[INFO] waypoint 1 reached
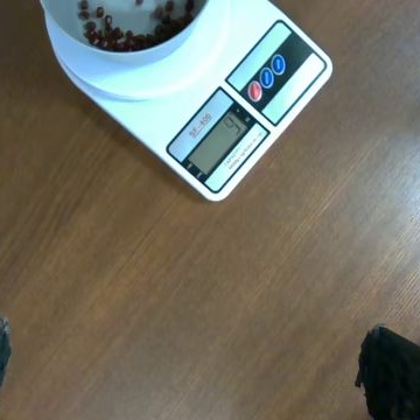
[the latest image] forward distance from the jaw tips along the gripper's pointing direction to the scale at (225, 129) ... 0.232 m
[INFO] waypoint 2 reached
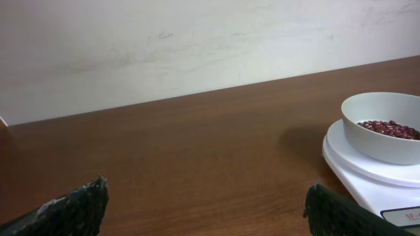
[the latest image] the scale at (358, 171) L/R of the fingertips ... Right
